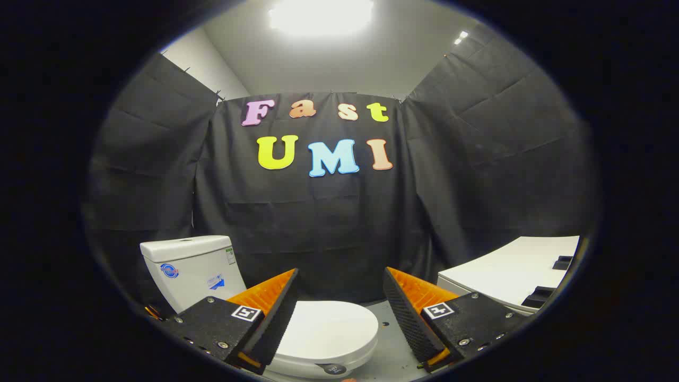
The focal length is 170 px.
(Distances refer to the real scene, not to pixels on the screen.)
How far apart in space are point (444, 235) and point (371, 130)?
109.6cm

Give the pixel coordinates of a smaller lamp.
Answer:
(462, 35)

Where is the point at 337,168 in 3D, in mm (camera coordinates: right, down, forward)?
(-55, -240, 1234)

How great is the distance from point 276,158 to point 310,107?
0.678 metres

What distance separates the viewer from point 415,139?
47.17 inches

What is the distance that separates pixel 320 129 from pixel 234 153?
0.714 metres

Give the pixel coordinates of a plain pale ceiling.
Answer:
[392, 58]

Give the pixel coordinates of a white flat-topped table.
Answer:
[511,268]

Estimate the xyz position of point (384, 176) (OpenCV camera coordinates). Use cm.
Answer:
(29.0, -18.1, 126.3)

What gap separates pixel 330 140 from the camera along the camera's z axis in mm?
1289

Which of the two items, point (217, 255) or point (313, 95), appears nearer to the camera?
point (217, 255)

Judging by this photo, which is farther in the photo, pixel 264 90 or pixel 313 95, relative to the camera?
pixel 264 90

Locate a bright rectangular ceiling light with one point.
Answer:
[321,14]

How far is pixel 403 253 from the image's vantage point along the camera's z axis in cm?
116.9

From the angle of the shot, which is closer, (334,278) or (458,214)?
(458,214)

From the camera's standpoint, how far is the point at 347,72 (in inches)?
79.68

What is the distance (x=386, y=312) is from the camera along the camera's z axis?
0.866m

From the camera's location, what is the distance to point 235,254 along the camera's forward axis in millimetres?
962

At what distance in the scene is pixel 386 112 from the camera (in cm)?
148.0

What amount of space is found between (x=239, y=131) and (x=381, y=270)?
166.1 cm

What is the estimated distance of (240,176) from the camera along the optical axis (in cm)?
106.2
